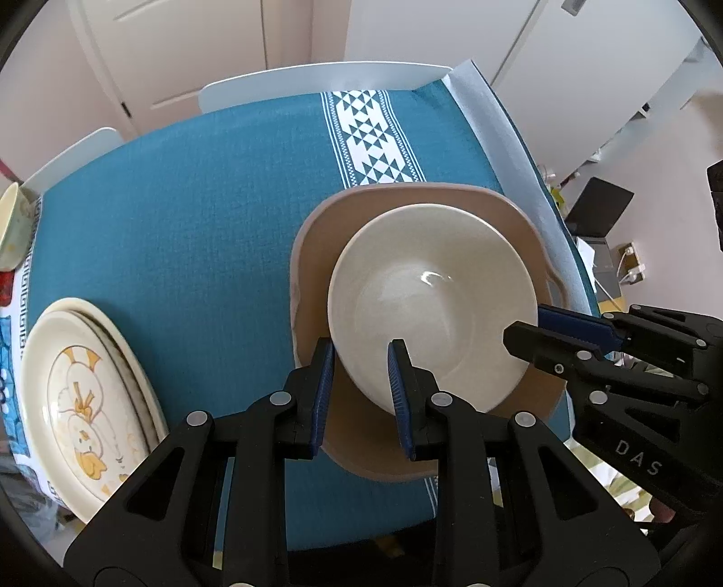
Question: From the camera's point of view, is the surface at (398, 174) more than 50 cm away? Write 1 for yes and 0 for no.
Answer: 0

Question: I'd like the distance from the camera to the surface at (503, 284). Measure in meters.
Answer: 0.156 m

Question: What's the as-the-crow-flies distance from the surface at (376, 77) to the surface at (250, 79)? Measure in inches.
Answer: 5.4 in

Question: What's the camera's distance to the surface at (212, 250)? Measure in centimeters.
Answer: 22.1 cm

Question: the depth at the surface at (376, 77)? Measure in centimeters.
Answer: 24.9 cm

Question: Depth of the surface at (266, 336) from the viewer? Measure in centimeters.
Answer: 21.3 cm

